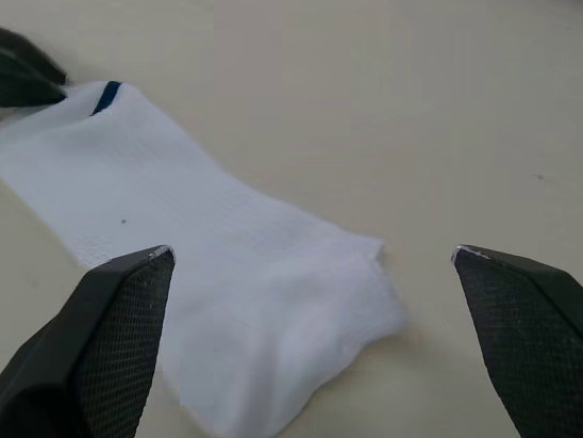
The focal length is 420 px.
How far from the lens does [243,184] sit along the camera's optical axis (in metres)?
0.21

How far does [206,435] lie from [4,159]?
0.17 meters

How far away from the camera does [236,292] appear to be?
166 millimetres

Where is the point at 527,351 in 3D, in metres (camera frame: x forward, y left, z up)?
(0.075, -0.042, -0.024)

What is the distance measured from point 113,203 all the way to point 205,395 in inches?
3.98

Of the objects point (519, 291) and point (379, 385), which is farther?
point (379, 385)

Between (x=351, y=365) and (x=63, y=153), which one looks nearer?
(x=351, y=365)

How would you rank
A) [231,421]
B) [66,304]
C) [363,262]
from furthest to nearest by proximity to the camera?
[363,262], [231,421], [66,304]

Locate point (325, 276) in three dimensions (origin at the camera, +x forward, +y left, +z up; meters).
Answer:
(0.174, -0.014, -0.024)

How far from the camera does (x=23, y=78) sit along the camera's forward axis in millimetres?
205

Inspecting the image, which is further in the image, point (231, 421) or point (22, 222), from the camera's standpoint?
point (22, 222)

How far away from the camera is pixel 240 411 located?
0.14 metres

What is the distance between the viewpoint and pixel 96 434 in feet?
0.20

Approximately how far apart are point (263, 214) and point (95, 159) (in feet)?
0.30

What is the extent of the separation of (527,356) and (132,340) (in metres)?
0.07

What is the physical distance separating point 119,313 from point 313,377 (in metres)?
0.09

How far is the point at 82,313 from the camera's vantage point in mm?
65

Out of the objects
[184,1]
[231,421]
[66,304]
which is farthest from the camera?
[184,1]

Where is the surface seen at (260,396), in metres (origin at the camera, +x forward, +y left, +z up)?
(0.141, 0.011, -0.060)

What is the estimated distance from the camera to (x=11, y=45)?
206 mm

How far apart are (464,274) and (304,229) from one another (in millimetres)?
96

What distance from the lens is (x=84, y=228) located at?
0.593ft

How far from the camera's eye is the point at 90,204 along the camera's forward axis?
0.19 m
